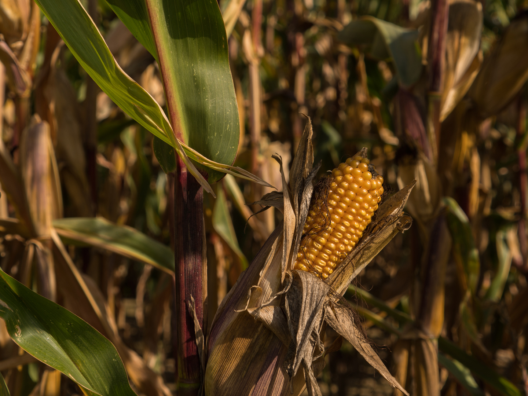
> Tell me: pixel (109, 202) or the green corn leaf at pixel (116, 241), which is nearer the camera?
The green corn leaf at pixel (116, 241).
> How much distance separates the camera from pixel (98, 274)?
89 centimeters.
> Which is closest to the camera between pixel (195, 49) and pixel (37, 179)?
Pixel (195, 49).
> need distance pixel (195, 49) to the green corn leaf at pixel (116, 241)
32 centimeters.
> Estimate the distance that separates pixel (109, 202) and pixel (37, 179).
32 centimeters.
